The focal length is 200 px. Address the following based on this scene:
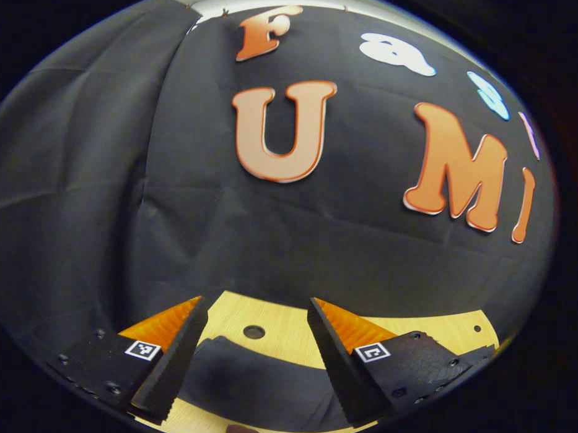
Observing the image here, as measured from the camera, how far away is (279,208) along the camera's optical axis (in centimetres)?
53.9

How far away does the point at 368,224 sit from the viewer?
458 mm

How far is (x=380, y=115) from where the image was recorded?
400 mm

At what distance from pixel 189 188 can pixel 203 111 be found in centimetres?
29.4

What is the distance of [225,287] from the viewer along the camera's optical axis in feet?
2.099

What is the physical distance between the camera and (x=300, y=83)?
1.423ft

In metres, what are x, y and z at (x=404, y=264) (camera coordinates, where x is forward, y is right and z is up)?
(0.447, 0.311, -0.138)

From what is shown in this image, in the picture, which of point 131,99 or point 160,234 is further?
point 160,234

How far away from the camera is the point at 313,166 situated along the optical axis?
46.7 cm

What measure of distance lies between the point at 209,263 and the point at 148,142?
524 mm

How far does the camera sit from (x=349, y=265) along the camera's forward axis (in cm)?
49.8

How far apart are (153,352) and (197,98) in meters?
0.710

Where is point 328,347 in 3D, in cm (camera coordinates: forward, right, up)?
(9.1, 2.6, -8.6)

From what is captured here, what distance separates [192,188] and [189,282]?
399 millimetres

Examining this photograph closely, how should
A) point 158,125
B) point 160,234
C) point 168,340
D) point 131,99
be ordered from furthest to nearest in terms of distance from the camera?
point 160,234, point 158,125, point 131,99, point 168,340

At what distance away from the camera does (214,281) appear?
64.2cm

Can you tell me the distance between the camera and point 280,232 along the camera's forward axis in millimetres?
551

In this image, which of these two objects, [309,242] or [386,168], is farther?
[309,242]

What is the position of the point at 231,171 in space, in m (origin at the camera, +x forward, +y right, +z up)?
(0.575, -0.173, 0.158)

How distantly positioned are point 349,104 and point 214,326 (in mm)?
725

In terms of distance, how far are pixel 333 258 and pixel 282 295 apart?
0.743ft

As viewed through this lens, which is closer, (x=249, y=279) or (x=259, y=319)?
(x=259, y=319)

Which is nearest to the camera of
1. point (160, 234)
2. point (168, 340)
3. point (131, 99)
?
point (168, 340)
